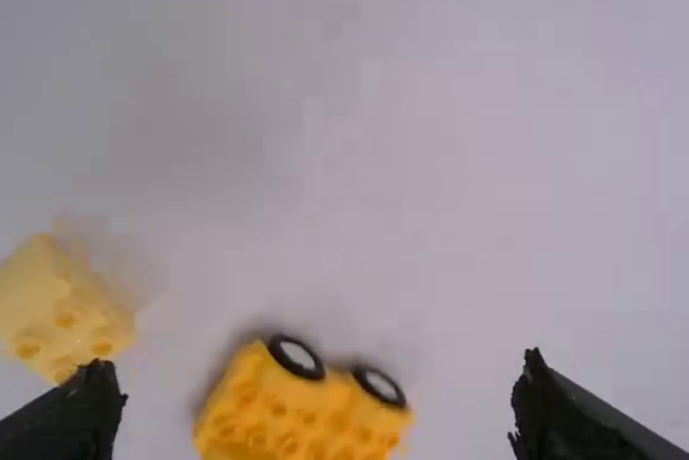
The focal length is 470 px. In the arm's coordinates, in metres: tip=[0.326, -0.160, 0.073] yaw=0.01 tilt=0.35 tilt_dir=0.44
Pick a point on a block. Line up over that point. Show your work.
Block: pixel (52, 315)
Going straight down, the gripper lands at: (231, 227)
Error right in the image ≈ -0.065 m
Error up in the image ≈ -0.018 m
Image right, in the arm's axes = (cos(yaw), sin(yaw)) = (cos(0.01), sin(0.01)) = (1.000, 0.010)
Image up, in the arm's axes = (-sin(yaw), cos(yaw)) = (-0.010, 1.000)
Move = error right · image right + error up · image up = -0.065 · (1.000, 0.010) + (-0.018) · (-0.010, 1.000) = (-0.065, -0.019) m
New position = tip + move = (0.326, -0.160) + (-0.065, -0.019) = (0.261, -0.179) m
Distance to move = √((-0.065)² + (-0.019)²) = 0.068 m
Lined up to begin with (within 0.02 m)? 0.068 ≥ 0.02, so no
